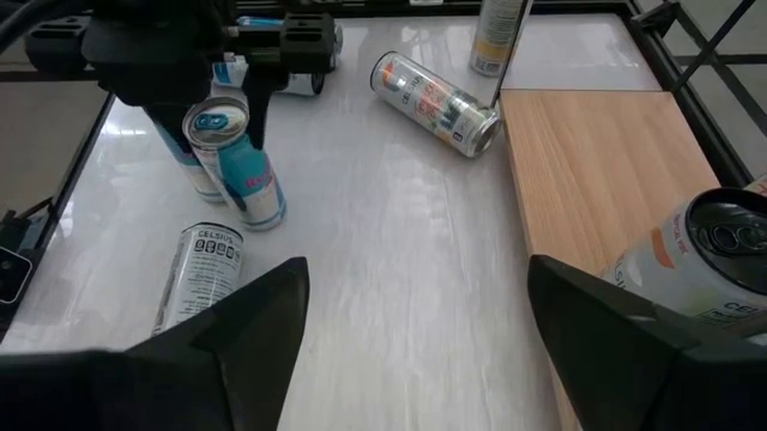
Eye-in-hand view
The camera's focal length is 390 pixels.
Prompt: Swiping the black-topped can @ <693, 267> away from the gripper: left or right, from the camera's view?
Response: right

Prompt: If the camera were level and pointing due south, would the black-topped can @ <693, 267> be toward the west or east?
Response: west

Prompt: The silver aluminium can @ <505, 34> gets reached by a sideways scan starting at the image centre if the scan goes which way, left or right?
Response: right

